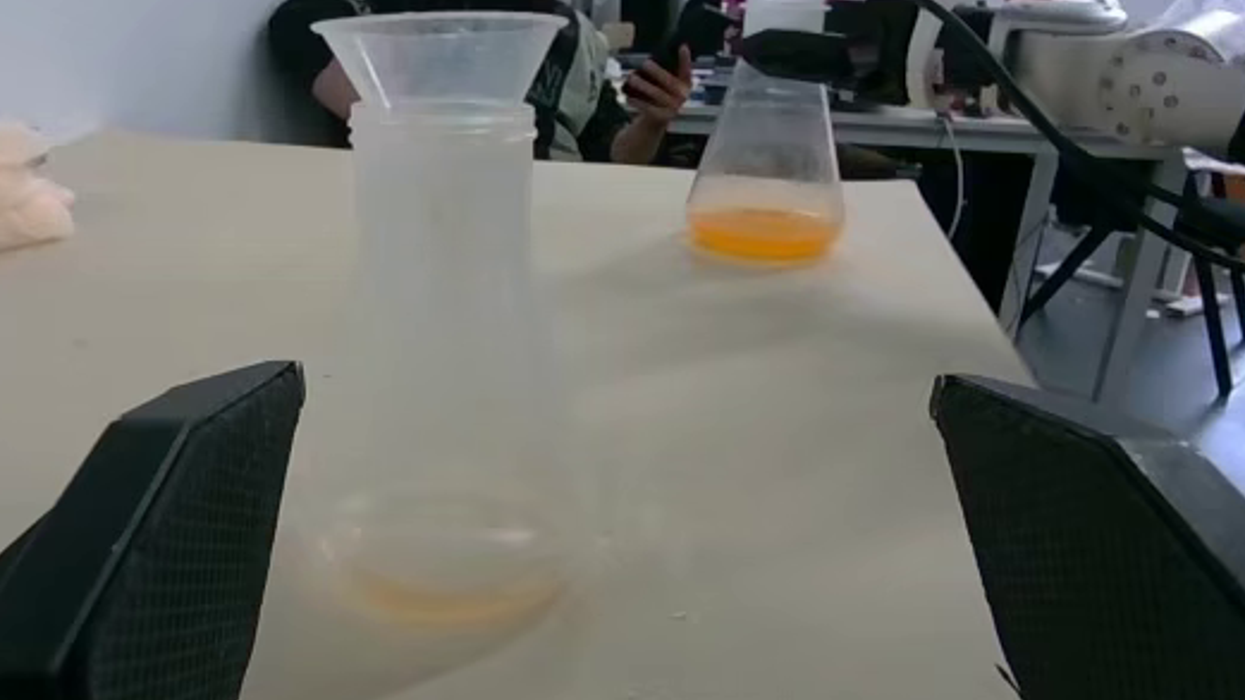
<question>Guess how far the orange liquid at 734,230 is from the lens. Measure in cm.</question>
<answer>50.4 centimetres.</answer>
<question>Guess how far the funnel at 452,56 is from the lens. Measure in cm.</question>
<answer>19.6 centimetres.</answer>
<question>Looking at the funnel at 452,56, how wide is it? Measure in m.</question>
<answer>0.018 metres.</answer>
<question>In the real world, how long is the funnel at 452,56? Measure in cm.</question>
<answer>4.4 centimetres.</answer>
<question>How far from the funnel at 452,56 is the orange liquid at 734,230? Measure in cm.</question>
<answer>33.0 centimetres.</answer>
